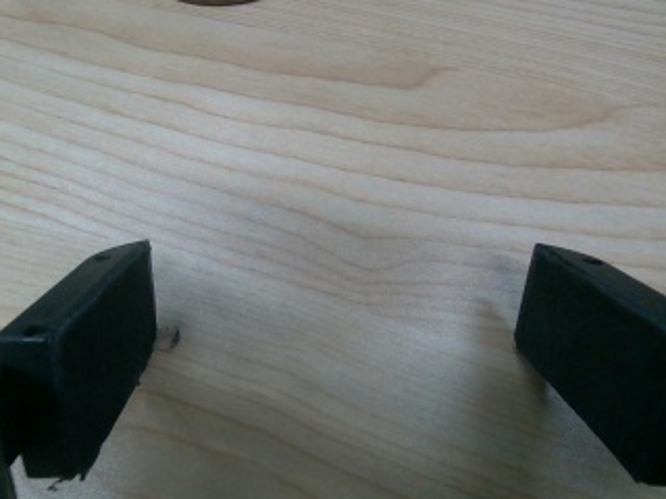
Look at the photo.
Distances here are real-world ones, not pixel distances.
the spot at pixel <202, 252> to the spot at pixel <323, 152> dist	0.044 meters
the spot at pixel <448, 127> z distance from camera	0.134 meters
less depth (the spot at pixel <192, 366> vs the spot at pixel <75, 57>)	the spot at pixel <192, 366>
the spot at pixel <490, 258> distance from viewpoint	0.116 meters
depth to the spot at pixel <323, 152>	0.127 meters
distance between the spot at pixel <75, 57> and the spot at pixel <560, 177>	0.151 meters
measured depth of the spot at pixel <560, 177>	0.129 meters
